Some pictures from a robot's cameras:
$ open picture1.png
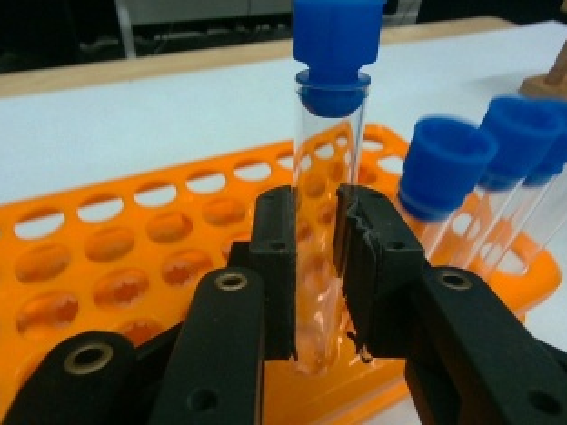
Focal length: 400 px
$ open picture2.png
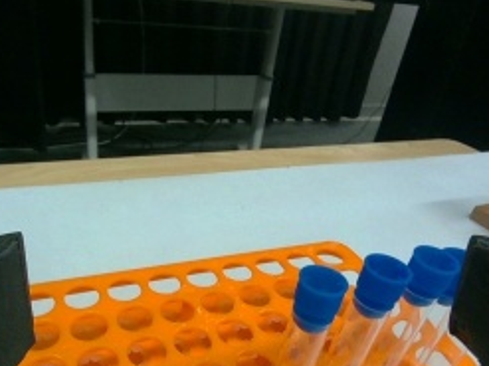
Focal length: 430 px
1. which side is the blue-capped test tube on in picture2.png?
right
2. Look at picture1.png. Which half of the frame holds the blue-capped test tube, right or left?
right
